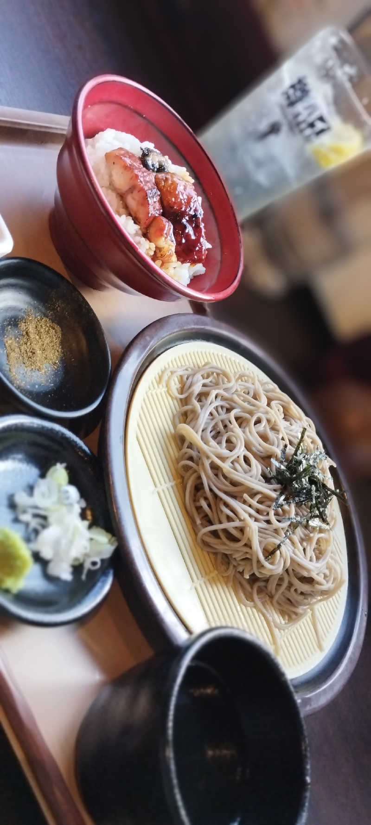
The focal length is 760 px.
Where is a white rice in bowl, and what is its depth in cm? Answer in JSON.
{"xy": [118, 203], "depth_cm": 39.8}
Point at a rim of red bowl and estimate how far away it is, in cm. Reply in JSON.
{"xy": [114, 216], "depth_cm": 36.2}
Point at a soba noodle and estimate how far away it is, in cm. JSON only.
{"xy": [245, 491], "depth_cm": 41.2}
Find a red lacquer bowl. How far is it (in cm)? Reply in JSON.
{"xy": [101, 225], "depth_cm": 36.7}
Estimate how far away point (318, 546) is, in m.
0.45
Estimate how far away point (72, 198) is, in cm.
37.2
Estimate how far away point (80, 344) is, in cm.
38.5
